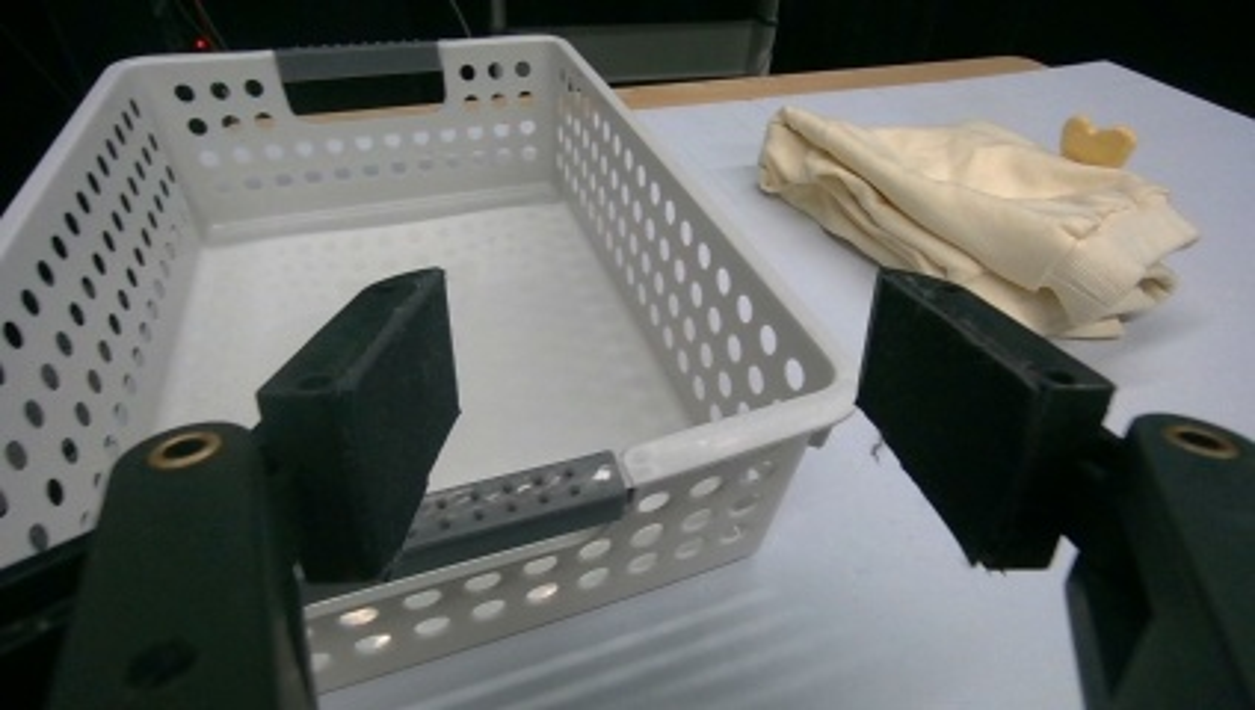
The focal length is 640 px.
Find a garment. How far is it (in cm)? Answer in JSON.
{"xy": [981, 208], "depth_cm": 28.9}
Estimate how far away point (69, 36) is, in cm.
107.2
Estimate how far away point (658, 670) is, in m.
0.181
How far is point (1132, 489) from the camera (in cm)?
6.7
